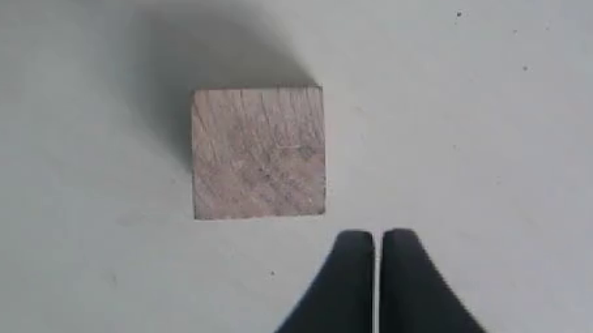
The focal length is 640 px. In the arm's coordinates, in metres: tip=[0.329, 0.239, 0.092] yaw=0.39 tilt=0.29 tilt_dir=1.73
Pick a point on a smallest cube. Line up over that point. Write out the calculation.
Smallest cube: pixel (260, 150)
Spot straight below the gripper: (345, 163)
Offset right in the picture ~ -0.027 m
Offset up in the picture ~ 0.011 m
Picture right, in the arm's axes = (cos(yaw), sin(yaw)) = (cos(0.39), sin(0.39)) = (0.925, 0.380)
Picture up, in the arm's axes = (-sin(yaw), cos(yaw)) = (-0.380, 0.925)
Move = offset right * picture right + offset up * picture up = -0.027 * (0.925, 0.380) + 0.011 * (-0.380, 0.925) = (-0.029, 0.000) m
New position = tip + move = (0.329, 0.239) + (-0.029, 0.000) = (0.300, 0.239) m
Distance to move = sqrt((-0.029)**2 + 0.000**2) = 0.029 m
Lined up before the move (within 0.02 m)? 0.029 >= 0.02, so no
